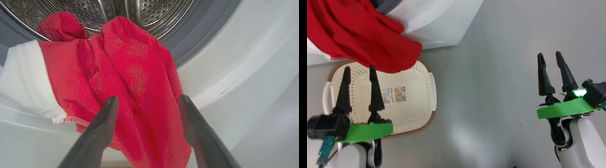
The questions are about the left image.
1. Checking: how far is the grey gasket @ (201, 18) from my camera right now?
165 mm
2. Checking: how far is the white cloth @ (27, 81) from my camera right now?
136 mm
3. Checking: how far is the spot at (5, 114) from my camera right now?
214 mm
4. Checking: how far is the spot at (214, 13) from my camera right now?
161 mm
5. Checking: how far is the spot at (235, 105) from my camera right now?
243 mm
